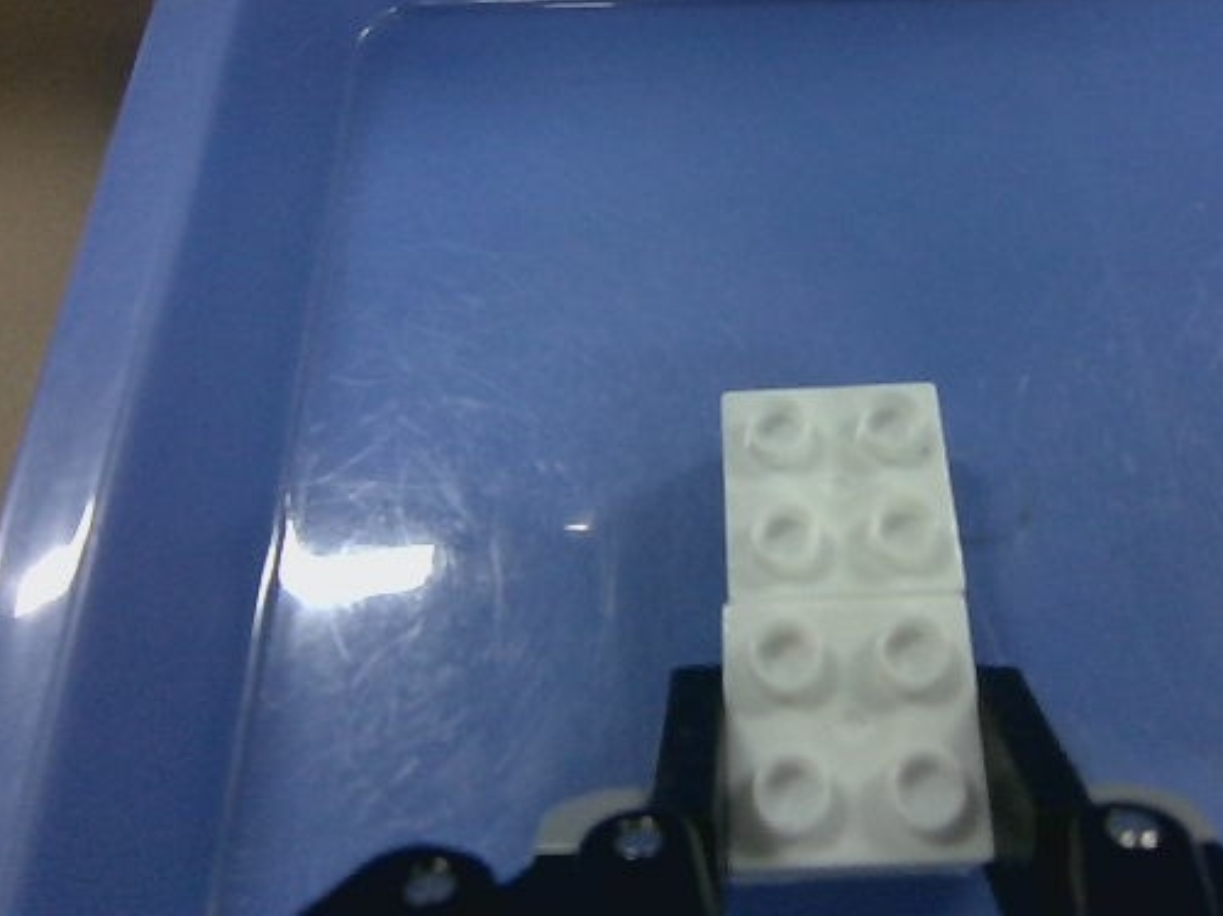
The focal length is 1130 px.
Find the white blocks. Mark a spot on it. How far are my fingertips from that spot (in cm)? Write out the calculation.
Where the fingertips would meet: pixel (850, 746), depth ≈ 16.0 cm
White blocks: pixel (848, 572), depth ≈ 15.3 cm
Forward = object depth - fingertip depth = 15.3 - 16.0 = -0.7 cm
Right of the fingertips ≈ -0.1 cm
Down from the fingertips ≈ -2.6 cm
Total distance = √(forward² + right² + down²) = √((-0.7)² + (-0.1)² + (-2.6)²) = 2.7 cm
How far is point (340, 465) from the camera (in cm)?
18.3
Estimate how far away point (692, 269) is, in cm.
20.4
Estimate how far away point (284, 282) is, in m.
0.196
